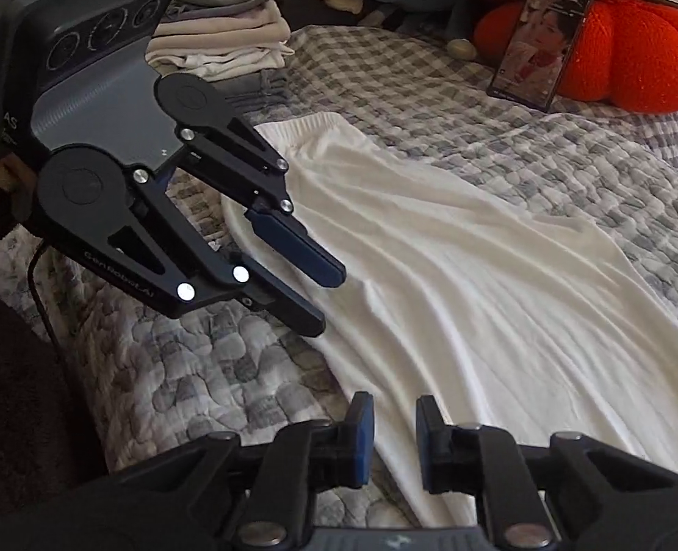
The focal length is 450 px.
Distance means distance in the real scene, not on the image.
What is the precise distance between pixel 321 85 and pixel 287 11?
0.257 metres

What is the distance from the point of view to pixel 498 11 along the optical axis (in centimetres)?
51.4

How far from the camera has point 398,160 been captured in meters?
0.332

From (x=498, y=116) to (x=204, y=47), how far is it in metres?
0.333

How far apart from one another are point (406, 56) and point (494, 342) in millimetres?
492

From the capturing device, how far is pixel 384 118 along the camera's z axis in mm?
449

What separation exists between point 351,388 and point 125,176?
0.141m

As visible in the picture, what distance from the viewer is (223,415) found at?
201mm

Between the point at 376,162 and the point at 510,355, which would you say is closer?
the point at 510,355

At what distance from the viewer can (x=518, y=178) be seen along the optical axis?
33.1cm

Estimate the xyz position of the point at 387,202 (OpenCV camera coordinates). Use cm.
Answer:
(3.1, -4.8, 29.4)

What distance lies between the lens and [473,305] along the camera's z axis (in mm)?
233

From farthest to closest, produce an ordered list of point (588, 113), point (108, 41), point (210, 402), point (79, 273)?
1. point (588, 113)
2. point (79, 273)
3. point (210, 402)
4. point (108, 41)

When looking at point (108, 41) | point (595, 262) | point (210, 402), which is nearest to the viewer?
point (108, 41)

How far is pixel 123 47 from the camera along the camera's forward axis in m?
0.180

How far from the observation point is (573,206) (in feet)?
1.004

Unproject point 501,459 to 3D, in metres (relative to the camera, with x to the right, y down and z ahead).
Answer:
(0.031, 0.036, 0.079)

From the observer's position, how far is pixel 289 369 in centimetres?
22.3

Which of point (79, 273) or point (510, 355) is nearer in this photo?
point (510, 355)

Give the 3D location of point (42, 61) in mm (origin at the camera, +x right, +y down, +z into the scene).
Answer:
(-112, -79, 128)

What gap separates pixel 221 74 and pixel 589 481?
51.7cm

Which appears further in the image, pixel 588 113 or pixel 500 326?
pixel 588 113

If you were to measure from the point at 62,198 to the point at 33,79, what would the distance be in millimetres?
50
